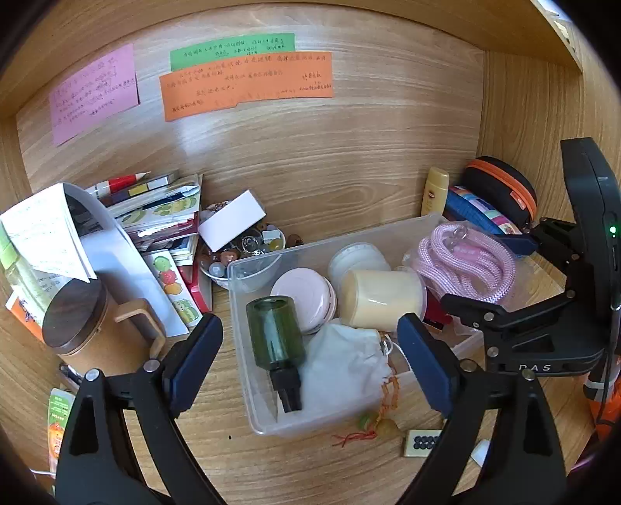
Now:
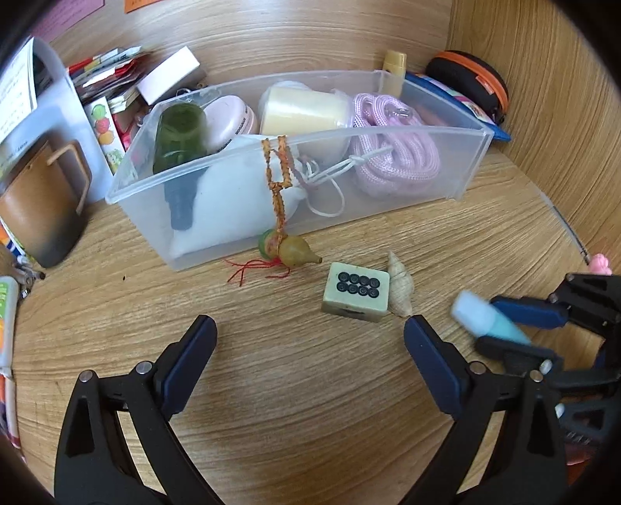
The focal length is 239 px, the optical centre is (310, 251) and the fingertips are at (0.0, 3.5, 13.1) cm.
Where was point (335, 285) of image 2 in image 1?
[412, 446]
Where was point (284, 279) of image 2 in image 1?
[374, 439]
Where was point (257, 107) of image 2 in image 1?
[330, 275]
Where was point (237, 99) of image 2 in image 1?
[316, 276]
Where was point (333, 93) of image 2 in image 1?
[407, 271]
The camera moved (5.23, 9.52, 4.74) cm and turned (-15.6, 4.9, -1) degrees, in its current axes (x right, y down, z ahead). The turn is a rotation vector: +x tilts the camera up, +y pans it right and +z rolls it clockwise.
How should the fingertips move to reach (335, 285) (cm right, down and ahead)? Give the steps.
Same point in image 1: (412, 446)
Lens distortion: too large to triangulate
Depth ≈ 12.3 cm
Right of the camera = (x - centre x) · depth / focal length = (335 - 310) · 12.3 / 239 = 1.3 cm
Down from the camera = (y - centre y) · depth / focal length = (285 - 251) · 12.3 / 239 = 1.7 cm
From the fingertips = (right, down, depth) - fingertips = (1.3, 1.7, 12.3) - (0.0, 3.5, 13.1) = (1.3, -1.8, -0.8) cm
If I closed now, would that point be between the fingertips? no
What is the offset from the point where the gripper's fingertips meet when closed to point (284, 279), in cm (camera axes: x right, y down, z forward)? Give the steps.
Same point in image 1: (374, 439)
Lens distortion: too large to triangulate
Depth ≈ 14.3 cm
Right of the camera = (x - centre x) · depth / focal length = (284 - 310) · 14.3 / 239 = -1.6 cm
Down from the camera = (y - centre y) · depth / focal length = (279 - 251) · 14.3 / 239 = 1.7 cm
From the fingertips = (right, down, depth) - fingertips = (-1.6, 1.7, 14.3) - (0.0, 3.5, 13.1) = (-1.6, -1.8, 1.2) cm
If I closed now, would that point be between the fingertips? no
